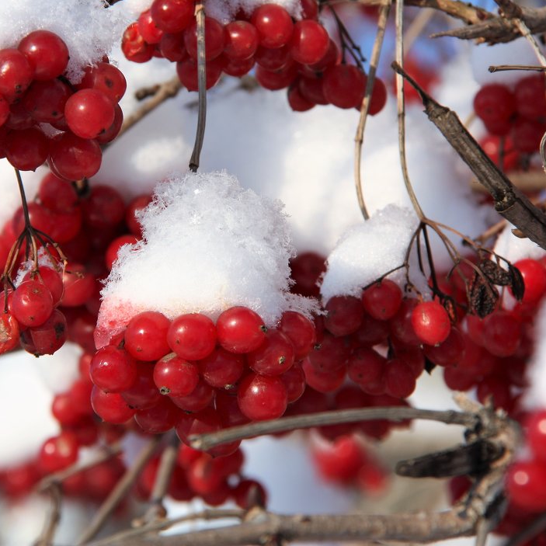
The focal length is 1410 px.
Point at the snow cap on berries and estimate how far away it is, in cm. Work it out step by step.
Position in the image: (202, 255)
Edges: (103, 287), (288, 229)
Apparent span = sqrt((288 - 103)^2 + (287 - 229)^2) = 194 px
Actual span ≈ 4.0 cm
Distance = focal length * actual span / apparent span = 1410 * 4.0 / 194 = 29.1 cm
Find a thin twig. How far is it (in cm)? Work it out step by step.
Position in the image: (330, 420)
Edges: (190, 437), (472, 415)
Apparent span = sqrt((472 - 190)^2 + (437 - 415)^2) = 283 px
Actual span ≈ 5.6 cm
Distance = focal length * actual span / apparent span = 1410 * 5.6 / 283 = 27.9 cm
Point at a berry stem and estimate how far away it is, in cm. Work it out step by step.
Position in the image: (199, 88)
Edges: (196, 172), (201, 2)
Apparent span = sqrt((201 - 196)^2 + (172 - 2)^2) = 170 px
Actual span ≈ 3.5 cm
Distance = focal length * actual span / apparent span = 1410 * 3.5 / 170 = 29.0 cm
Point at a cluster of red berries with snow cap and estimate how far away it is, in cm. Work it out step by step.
Position in the image: (248, 44)
Edges: (143, 12), (385, 91)
Apparent span = sqrt((385 - 143)^2 + (91 - 12)^2) = 255 px
Actual span ≈ 5.8 cm
Distance = focal length * actual span / apparent span = 1410 * 5.8 / 255 = 32.1 cm
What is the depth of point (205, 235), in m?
0.287
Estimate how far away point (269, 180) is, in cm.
37.6
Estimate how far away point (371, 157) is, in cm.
37.8
